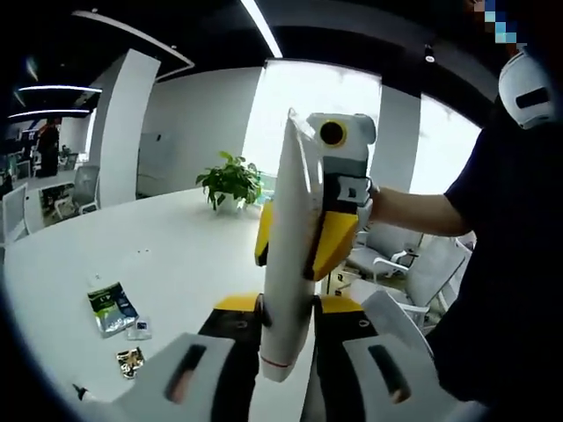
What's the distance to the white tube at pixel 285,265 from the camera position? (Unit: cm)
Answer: 8.0 cm.
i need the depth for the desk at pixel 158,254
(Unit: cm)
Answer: 51.3 cm.
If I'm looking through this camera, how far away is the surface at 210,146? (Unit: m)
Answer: 2.529 m.
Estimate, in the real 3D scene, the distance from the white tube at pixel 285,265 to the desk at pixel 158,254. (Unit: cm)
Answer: 62.2 cm.
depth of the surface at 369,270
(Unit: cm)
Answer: 140.7 cm.
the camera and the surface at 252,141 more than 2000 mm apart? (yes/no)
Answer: Yes.
